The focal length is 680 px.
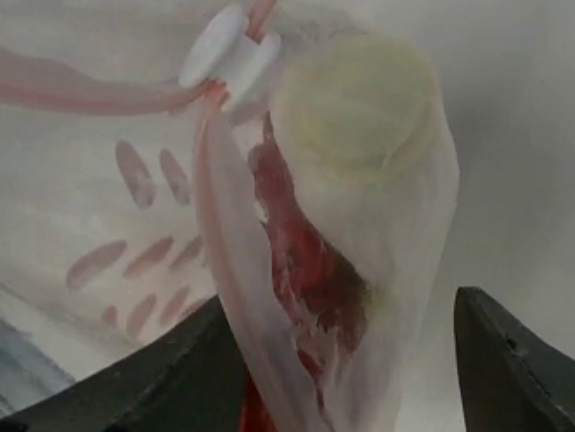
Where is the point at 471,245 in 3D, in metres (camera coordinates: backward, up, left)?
(-0.372, -0.017, -0.103)

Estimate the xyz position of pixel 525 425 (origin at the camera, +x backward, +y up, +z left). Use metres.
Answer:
(-0.082, -0.026, -0.030)

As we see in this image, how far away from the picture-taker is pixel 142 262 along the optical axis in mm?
478

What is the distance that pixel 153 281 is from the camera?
0.47 meters

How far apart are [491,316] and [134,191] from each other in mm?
396

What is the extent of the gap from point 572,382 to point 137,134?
17.12 inches

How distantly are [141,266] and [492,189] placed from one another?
0.24 metres

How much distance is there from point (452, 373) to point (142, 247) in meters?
0.23

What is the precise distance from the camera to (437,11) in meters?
0.40

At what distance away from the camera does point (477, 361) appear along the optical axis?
11.7cm

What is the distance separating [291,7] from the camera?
0.44m

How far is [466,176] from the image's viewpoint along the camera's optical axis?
14.90 inches

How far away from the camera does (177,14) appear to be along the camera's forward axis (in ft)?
1.53

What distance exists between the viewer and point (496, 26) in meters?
0.38

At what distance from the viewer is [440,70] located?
39.3 cm

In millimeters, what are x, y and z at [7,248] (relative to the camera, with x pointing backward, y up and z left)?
(-543, -25, 211)
